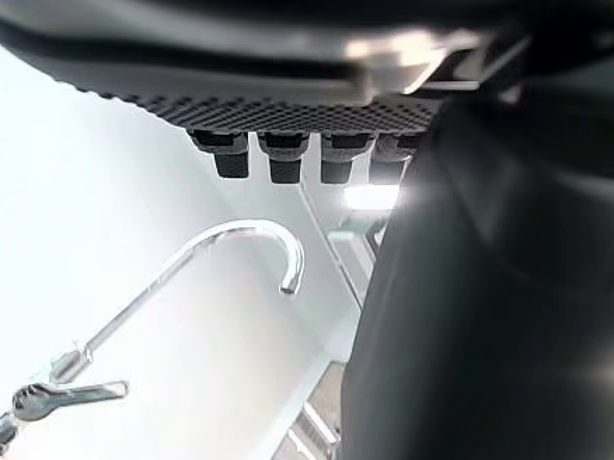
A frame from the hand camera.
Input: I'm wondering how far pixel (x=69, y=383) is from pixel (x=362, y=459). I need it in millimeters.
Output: 549 millimeters
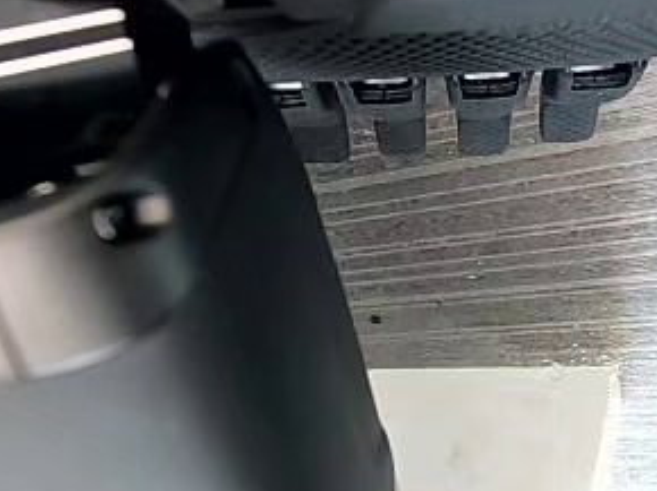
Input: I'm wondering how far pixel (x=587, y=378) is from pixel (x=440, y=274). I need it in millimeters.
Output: 200 millimeters
